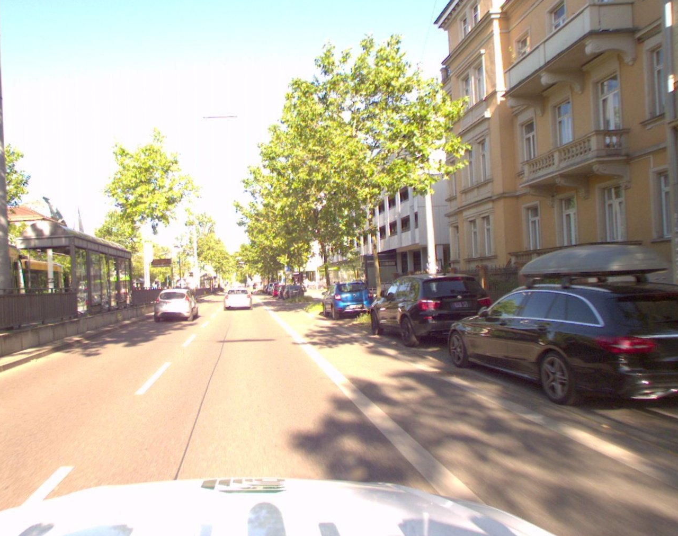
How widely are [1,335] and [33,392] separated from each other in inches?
147

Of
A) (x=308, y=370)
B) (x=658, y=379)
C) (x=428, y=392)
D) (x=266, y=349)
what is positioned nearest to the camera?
(x=658, y=379)

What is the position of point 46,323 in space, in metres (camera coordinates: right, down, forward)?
(-7.69, 1.44, 12.25)

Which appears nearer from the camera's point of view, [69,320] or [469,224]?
[69,320]

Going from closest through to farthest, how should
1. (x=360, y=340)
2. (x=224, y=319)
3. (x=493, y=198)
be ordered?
1. (x=360, y=340)
2. (x=224, y=319)
3. (x=493, y=198)

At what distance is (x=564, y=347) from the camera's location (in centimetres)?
657

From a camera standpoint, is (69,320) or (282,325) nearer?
(69,320)

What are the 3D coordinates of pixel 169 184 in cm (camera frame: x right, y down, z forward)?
(-1079, -527, 3116)

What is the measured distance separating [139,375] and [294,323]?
11.5m

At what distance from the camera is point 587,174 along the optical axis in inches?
876

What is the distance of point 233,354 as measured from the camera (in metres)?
11.0

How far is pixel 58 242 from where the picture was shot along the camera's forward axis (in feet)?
48.6

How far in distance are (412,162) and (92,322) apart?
11.4 meters

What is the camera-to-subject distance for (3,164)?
10587 mm

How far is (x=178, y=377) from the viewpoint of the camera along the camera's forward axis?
8.12 metres

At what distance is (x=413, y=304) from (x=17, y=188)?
28.6m

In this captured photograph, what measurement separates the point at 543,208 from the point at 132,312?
19.1 meters

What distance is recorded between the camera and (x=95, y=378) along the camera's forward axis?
312 inches

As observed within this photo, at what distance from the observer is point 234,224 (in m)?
27.2

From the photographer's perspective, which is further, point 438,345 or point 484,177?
point 484,177

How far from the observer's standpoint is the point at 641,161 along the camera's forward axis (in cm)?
1980

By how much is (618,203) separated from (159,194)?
23.9 m

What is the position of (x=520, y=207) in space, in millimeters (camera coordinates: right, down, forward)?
(8367, -2840, 27281)
